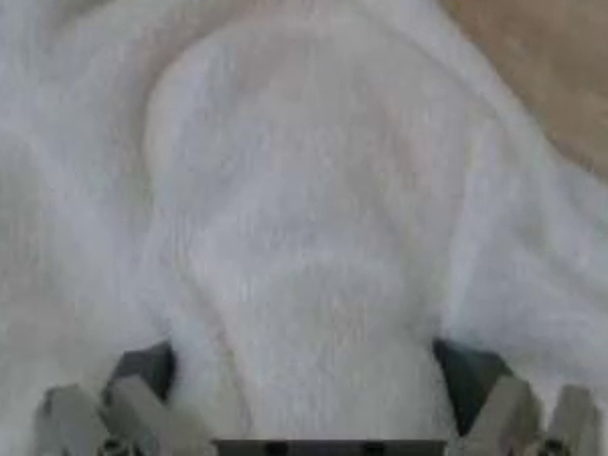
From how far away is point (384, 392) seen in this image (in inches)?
6.95

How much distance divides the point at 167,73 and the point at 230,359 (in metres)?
0.081

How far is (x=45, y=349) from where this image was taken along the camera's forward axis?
0.583ft

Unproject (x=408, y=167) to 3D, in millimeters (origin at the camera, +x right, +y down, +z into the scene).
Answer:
(33, -15, 210)

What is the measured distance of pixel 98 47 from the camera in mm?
221

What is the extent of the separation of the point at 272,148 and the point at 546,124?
23.0cm

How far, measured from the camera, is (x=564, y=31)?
40.9 cm

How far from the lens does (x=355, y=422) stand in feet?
0.564

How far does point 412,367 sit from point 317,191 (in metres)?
0.047

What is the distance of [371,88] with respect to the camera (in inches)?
8.69

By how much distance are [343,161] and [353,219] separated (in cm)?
1.6

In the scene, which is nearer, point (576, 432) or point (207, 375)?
point (576, 432)

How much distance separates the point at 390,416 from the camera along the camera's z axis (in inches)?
6.85

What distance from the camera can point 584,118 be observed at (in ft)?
1.243

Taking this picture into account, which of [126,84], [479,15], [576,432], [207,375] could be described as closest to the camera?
[576,432]

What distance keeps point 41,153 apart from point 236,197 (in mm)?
64

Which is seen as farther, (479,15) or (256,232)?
(479,15)

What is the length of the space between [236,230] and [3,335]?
0.068m

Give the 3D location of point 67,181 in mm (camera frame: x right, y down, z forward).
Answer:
(-74, -11, 202)

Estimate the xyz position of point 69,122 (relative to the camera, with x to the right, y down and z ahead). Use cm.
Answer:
(-7.6, -2.6, 20.7)

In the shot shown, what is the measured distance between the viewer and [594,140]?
37.2cm

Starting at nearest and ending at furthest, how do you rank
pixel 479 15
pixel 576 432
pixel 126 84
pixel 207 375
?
pixel 576 432 → pixel 207 375 → pixel 126 84 → pixel 479 15
